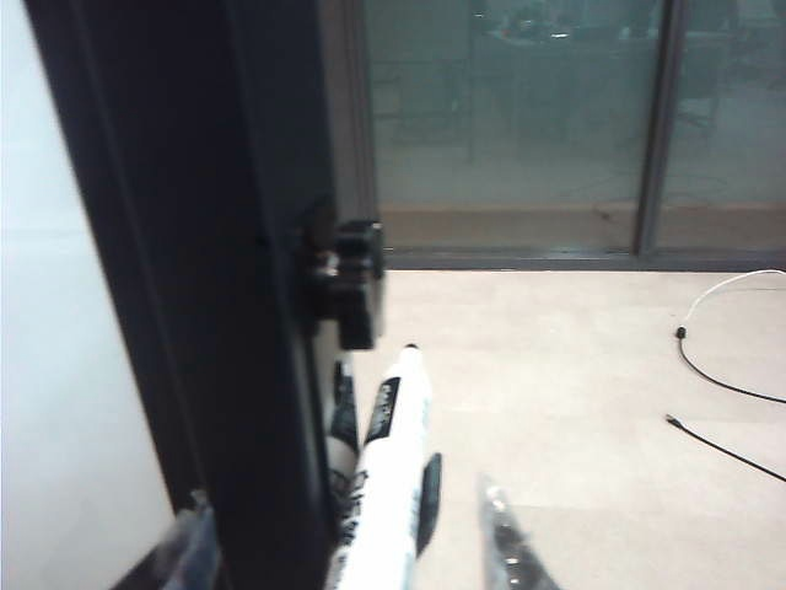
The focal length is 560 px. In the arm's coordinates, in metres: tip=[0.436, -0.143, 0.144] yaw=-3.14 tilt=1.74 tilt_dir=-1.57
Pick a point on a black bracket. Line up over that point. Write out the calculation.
Black bracket: at (351, 277)
Spot straight below the gripper: (350, 545)
Offset right in the image ~ 0.003 m
Offset up in the image ~ 0.008 m
Image right, in the arm's axes = (cos(yaw), sin(yaw)) = (cos(-3.14), sin(-3.14)) = (-1.000, -0.002)
Image up, in the arm's axes = (-sin(yaw), cos(yaw)) = (0.002, -1.000)
Move = offset right * image right + offset up * image up = 0.003 * (-1.000, -0.002) + 0.008 * (0.002, -1.000) = (-0.003, -0.008) m
New position = tip + move = (0.436, -0.143) + (-0.003, -0.008) = (0.433, -0.151) m
Length of the move = sqrt((-0.003)**2 + (-0.008)**2) = 0.009 m
Lined up to begin with (within 0.02 m)? 0.009 < 0.02, so yes
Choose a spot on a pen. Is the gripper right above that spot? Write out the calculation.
Pen: at (383, 491)
Spot straight below the gripper: (350, 545)
Offset right in the image ~ 0.006 m
Offset up in the image ~ 0.014 m
Image right, in the arm's axes = (cos(yaw), sin(yaw)) = (cos(-3.14), sin(-3.14)) = (-1.000, -0.002)
Image up, in the arm's axes = (-sin(yaw), cos(yaw)) = (0.002, -1.000)
Move = offset right * image right + offset up * image up = 0.006 * (-1.000, -0.002) + 0.014 * (0.002, -1.000) = (-0.006, -0.014) m
New position = tip + move = (0.436, -0.143) + (-0.006, -0.014) = (0.430, -0.157) m
Length of the move = sqrt((-0.006)**2 + (-0.014)**2) = 0.015 m
Lined up (within 0.02 m)? 0.015 < 0.02, so yes
